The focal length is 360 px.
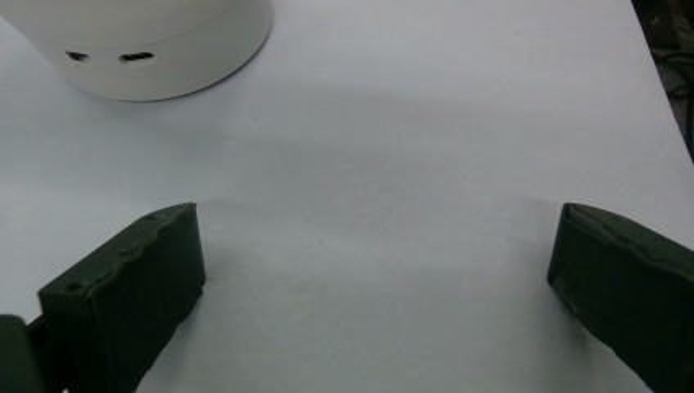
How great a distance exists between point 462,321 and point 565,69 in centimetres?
10.6

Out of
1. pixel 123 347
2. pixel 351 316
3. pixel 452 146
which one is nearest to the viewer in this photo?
pixel 123 347

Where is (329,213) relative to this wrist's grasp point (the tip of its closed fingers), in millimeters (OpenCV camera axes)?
(-14, -3, 0)

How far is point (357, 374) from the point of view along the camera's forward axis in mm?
93

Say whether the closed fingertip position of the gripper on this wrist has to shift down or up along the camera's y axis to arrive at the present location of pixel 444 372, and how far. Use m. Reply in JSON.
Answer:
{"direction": "down", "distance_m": 0.038}

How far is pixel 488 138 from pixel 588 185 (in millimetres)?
35

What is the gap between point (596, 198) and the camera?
0.114m

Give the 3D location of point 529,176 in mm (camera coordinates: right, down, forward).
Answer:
(61, -7, 117)

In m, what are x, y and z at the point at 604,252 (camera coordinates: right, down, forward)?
(0.053, 0.011, 0.072)

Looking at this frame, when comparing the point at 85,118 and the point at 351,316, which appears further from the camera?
the point at 85,118

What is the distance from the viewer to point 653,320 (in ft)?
0.206

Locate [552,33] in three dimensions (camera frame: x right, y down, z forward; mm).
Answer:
(85, -68, 146)

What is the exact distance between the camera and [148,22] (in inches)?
4.15

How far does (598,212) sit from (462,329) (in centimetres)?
4.5

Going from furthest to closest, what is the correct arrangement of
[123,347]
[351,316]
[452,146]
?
[452,146], [351,316], [123,347]

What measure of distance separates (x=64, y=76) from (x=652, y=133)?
0.211m

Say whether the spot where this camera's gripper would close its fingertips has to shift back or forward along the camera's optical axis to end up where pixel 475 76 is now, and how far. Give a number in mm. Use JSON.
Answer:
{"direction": "forward", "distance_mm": 24}

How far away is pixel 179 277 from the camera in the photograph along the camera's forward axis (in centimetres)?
7.9

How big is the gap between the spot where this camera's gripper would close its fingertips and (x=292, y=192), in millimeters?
28

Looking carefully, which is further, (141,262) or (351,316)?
(351,316)

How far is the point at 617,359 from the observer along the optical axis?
0.089 metres

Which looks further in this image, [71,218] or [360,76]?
[360,76]

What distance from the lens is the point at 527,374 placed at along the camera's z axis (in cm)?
9.3

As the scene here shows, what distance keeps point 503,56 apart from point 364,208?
0.087 meters

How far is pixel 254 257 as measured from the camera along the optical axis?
10.7 cm

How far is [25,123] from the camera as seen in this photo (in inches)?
5.07
